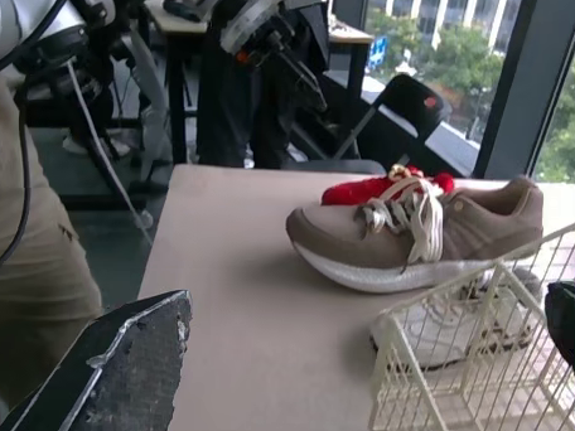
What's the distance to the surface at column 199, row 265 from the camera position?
20 in
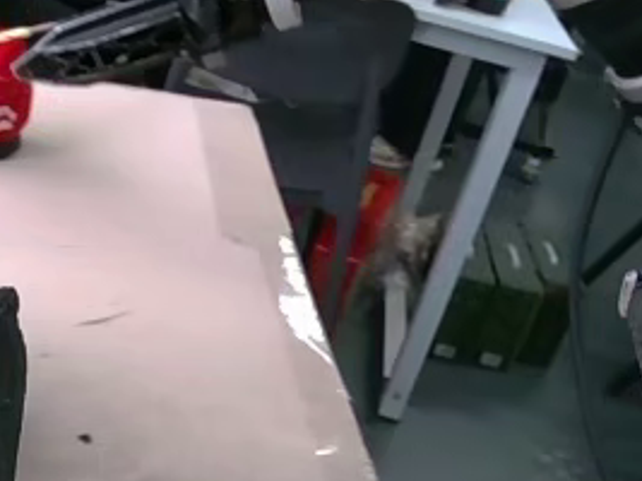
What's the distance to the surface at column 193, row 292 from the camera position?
18 in
